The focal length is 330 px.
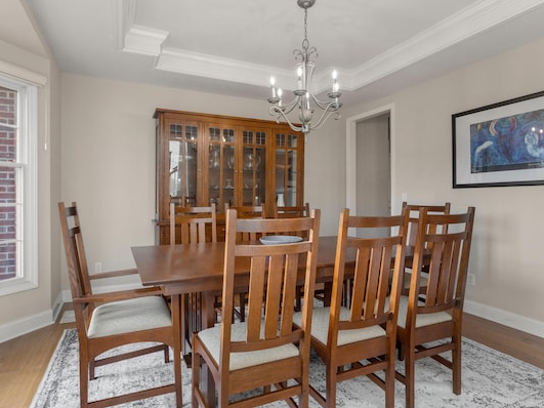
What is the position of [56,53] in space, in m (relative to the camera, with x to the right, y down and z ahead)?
(-1.98, -1.38, 2.99)

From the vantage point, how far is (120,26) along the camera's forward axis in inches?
99.0

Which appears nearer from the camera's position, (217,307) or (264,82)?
(217,307)

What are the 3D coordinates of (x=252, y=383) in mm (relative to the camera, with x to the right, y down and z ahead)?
(-83, 744, 1400)

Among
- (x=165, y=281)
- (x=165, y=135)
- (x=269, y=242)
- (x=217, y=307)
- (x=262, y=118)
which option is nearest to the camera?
(x=165, y=281)

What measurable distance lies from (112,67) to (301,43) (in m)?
1.91

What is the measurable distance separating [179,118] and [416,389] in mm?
3125

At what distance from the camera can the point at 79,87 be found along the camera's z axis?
3.52 metres

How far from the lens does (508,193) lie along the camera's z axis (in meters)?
3.06

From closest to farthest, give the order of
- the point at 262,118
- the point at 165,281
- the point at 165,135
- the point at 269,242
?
the point at 165,281, the point at 269,242, the point at 165,135, the point at 262,118

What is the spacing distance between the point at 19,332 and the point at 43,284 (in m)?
0.41

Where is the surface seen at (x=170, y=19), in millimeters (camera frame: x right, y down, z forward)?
(-852, -1541, 2751)

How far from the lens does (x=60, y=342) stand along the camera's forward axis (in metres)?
2.49

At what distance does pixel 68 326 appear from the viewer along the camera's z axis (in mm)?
2810

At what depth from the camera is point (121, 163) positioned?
12.2 ft

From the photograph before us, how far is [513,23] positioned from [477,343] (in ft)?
8.00

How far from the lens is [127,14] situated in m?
2.47

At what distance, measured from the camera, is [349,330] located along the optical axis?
1.65m

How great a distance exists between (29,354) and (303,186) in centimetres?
319

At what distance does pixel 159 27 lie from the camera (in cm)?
287

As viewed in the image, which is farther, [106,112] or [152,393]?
[106,112]

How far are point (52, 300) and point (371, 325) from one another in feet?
9.35

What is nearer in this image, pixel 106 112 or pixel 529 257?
pixel 529 257
